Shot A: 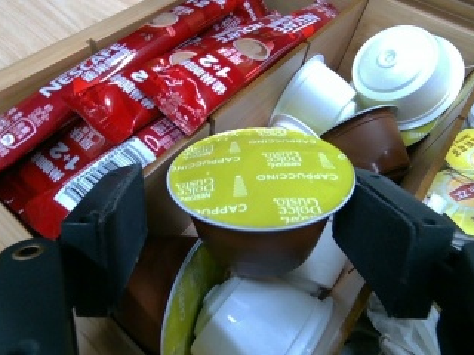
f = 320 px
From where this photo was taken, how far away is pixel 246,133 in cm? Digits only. 9.3
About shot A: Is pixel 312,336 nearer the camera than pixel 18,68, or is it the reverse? pixel 312,336
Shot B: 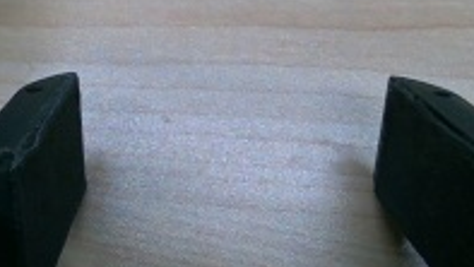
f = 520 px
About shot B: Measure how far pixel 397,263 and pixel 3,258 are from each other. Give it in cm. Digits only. 7.2
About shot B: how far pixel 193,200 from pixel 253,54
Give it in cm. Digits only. 3.8
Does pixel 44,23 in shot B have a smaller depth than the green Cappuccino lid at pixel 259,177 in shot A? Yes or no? No
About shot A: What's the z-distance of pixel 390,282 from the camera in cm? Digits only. 7.1
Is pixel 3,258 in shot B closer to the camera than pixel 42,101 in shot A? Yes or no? Yes
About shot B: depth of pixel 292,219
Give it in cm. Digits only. 10.6
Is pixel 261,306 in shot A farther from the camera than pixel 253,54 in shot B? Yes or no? No
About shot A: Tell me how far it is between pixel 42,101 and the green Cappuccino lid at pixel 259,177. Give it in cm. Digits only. 8.9
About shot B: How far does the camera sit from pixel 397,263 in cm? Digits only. 10.5
